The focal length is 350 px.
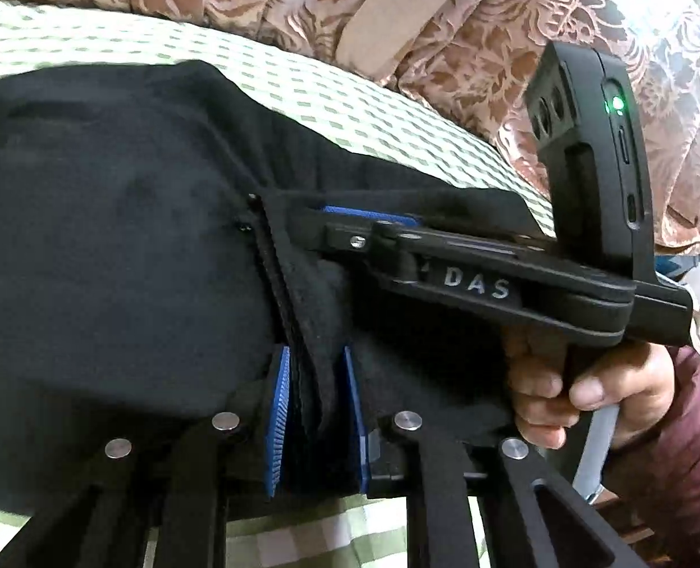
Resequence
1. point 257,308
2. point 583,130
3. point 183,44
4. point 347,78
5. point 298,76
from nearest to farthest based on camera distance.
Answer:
point 583,130 → point 257,308 → point 183,44 → point 298,76 → point 347,78

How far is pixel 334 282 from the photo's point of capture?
0.15 meters

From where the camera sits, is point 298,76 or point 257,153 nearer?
point 257,153

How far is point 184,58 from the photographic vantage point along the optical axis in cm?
25.0

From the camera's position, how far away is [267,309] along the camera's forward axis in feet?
0.48

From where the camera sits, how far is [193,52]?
26.6cm

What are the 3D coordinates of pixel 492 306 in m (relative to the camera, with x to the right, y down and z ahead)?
(0.045, 0.007, 0.103)

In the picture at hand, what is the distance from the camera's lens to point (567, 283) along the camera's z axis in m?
0.09

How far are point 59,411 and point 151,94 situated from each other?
0.17 meters

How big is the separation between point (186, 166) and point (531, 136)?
61.1 centimetres

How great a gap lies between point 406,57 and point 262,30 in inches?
8.46

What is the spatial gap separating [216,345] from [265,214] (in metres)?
0.07

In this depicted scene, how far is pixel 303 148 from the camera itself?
0.20m

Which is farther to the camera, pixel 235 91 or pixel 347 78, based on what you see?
pixel 347 78

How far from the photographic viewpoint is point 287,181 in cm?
18.9

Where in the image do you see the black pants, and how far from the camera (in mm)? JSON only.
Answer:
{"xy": [50, 259], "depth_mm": 102}

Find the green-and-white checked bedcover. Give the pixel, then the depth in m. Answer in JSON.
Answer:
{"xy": [295, 555], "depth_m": 0.103}

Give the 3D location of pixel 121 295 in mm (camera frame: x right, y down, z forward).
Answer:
(-90, 5, 117)

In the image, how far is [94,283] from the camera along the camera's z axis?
0.11m
